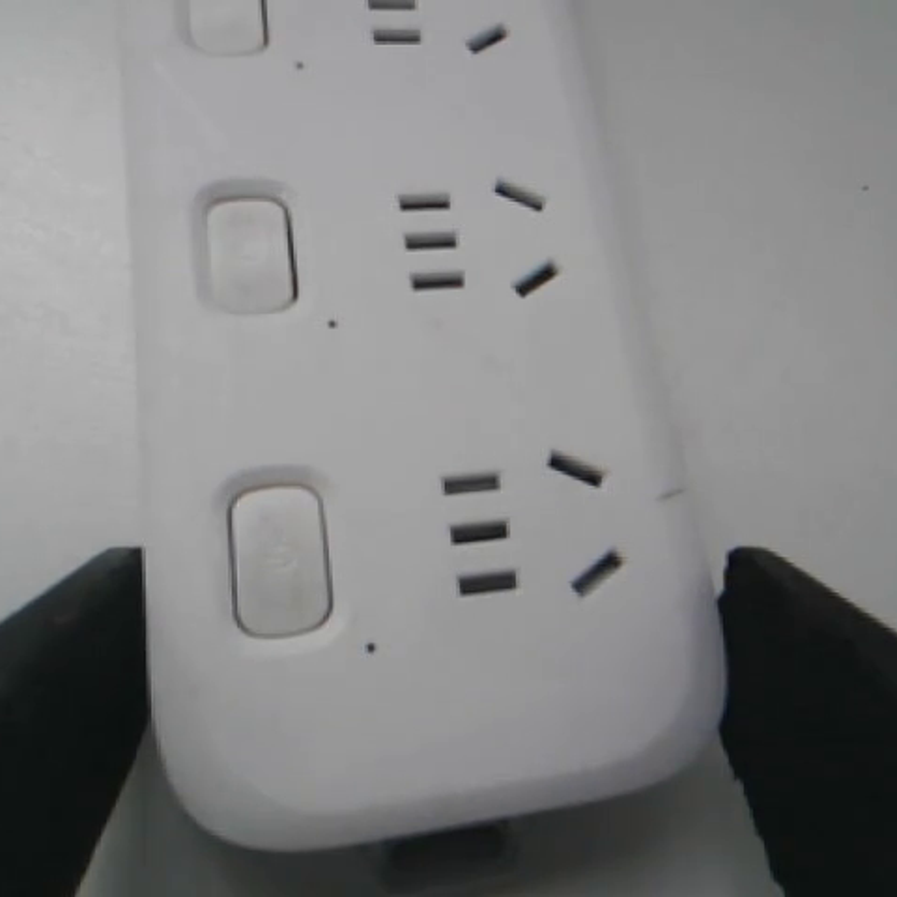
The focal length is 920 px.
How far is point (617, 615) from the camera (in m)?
0.11
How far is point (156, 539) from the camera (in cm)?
11.0
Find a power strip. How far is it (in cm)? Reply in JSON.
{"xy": [432, 615], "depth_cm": 10.9}
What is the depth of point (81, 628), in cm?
9.7
